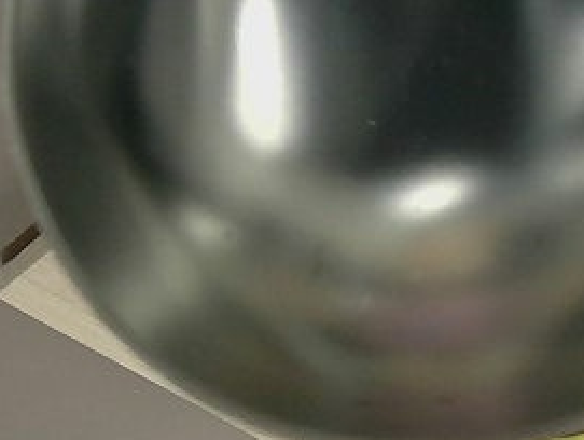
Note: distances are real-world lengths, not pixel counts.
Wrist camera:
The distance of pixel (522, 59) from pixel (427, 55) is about 0.010m.
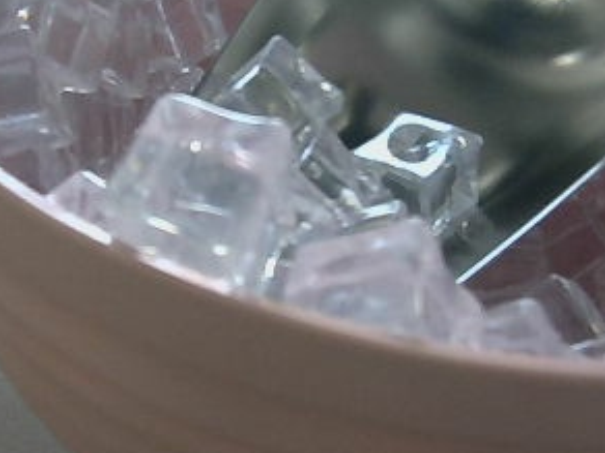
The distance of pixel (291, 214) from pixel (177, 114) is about 0.032m.
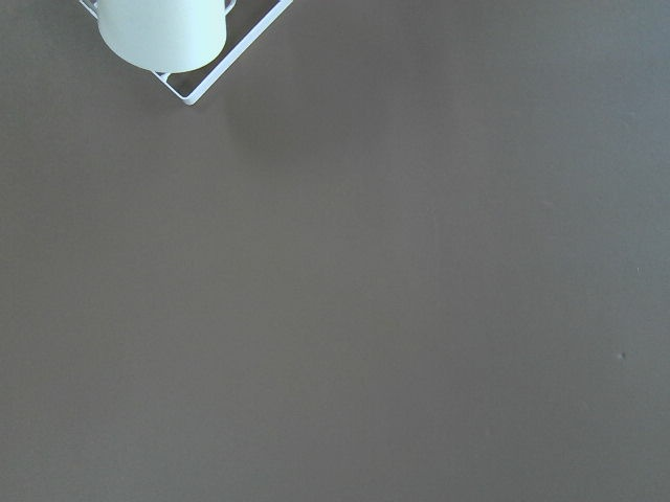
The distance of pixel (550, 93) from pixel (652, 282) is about 0.175m.
